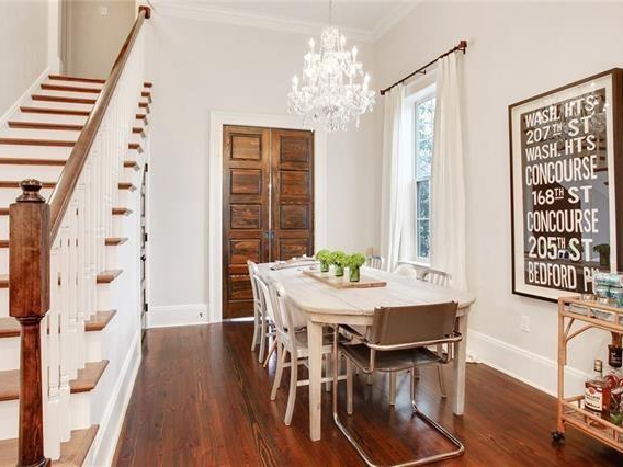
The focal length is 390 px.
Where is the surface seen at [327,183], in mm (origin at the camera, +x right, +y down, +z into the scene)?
(220, -691, 5449)

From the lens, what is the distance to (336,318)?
7.14 feet

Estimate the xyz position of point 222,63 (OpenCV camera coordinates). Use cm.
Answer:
(-113, -216, 498)

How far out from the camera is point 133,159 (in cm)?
306

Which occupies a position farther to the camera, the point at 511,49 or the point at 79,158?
the point at 511,49

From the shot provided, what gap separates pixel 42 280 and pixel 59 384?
660 mm

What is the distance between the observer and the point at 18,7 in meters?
3.61

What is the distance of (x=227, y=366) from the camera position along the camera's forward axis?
339 centimetres

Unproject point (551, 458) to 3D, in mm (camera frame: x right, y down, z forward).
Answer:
(1263, 1188, 2074)

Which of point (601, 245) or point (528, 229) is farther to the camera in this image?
point (528, 229)

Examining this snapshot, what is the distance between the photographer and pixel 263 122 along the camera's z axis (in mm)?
5102

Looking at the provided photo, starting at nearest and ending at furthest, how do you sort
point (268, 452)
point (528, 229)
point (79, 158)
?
1. point (79, 158)
2. point (268, 452)
3. point (528, 229)

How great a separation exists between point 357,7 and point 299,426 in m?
4.73

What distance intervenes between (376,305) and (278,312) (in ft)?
2.26

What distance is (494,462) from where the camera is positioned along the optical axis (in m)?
2.04

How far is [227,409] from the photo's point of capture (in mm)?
2617

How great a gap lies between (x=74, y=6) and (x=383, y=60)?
4.38 m

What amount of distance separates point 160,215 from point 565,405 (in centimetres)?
428

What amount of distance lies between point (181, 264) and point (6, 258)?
2611 millimetres

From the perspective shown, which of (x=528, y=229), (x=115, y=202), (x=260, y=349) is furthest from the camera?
(x=260, y=349)

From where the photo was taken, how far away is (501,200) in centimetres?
333

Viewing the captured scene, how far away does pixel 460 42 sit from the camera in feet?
12.3

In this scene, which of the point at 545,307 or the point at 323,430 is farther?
the point at 545,307
